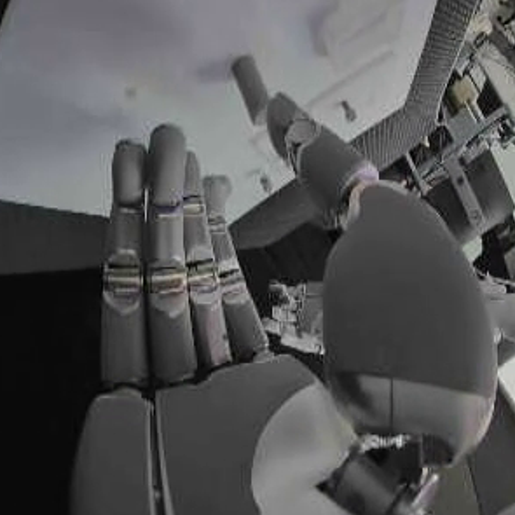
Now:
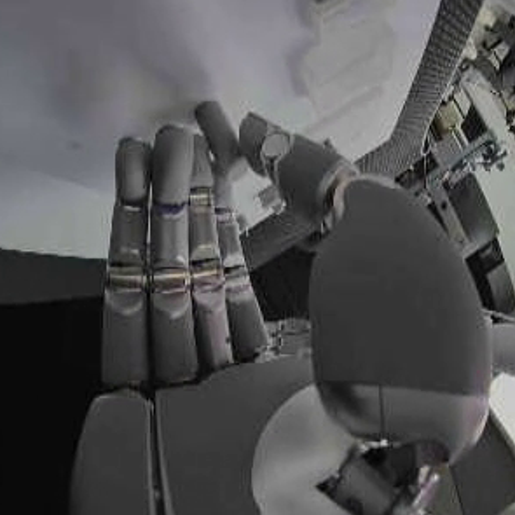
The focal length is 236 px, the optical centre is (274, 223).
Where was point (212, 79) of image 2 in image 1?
[246, 38]
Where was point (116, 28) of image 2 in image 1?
out of view
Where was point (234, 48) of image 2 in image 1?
[266, 10]
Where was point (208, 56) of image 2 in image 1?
[244, 18]
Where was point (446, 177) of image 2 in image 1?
[461, 152]
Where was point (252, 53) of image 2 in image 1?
[281, 15]
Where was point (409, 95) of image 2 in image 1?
[420, 60]
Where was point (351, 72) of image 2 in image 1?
[366, 35]
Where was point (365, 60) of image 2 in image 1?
[378, 24]
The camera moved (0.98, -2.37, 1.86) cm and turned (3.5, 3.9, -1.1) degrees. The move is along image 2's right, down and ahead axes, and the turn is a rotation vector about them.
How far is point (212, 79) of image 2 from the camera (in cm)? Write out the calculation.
Same point in image 1: (246, 38)
Lens distortion: too large to triangulate
Depth ≈ 12.4 cm
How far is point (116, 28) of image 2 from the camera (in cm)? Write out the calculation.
Same point in image 1: out of view, so can't triangulate
Depth ≈ 7.3 cm
